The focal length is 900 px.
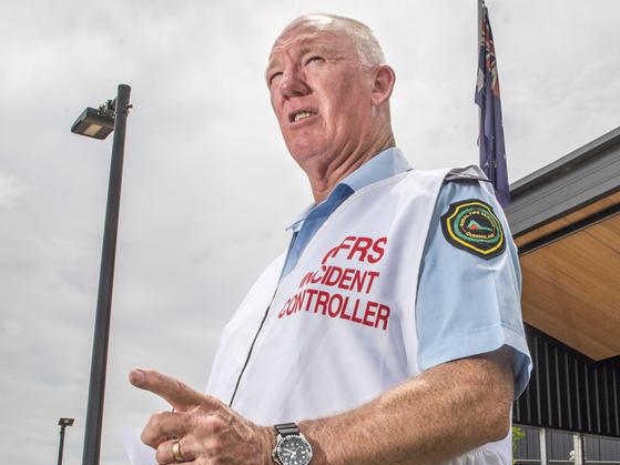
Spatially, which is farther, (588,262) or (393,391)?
(588,262)

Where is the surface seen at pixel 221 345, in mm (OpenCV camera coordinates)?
(-167, 213, 1686)

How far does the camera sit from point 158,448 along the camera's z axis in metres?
1.01

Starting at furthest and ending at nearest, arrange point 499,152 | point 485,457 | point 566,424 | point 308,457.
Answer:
1. point 566,424
2. point 499,152
3. point 485,457
4. point 308,457

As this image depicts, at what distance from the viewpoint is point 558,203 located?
1200 centimetres

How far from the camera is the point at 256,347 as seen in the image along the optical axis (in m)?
1.29

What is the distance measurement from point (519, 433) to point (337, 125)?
1224cm

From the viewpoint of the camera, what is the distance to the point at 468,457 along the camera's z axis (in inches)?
44.7

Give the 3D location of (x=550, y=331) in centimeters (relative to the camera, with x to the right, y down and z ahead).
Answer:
(413, 170, 1537)

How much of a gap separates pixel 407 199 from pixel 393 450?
41 centimetres

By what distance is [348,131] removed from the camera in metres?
1.58

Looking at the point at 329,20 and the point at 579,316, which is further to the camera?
the point at 579,316

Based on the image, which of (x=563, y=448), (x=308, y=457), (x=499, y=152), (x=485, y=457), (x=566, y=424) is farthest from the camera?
(x=563, y=448)

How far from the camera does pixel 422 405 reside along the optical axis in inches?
39.4

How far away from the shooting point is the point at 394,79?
64.5 inches

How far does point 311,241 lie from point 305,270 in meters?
0.10

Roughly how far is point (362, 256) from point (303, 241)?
0.29m

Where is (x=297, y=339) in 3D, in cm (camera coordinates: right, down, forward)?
(-2, 14, 119)

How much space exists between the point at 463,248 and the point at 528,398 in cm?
1427

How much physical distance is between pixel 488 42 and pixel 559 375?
6679 mm

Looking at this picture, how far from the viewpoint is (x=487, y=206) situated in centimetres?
124

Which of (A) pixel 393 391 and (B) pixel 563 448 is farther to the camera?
(B) pixel 563 448

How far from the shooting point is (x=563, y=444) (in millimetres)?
30373
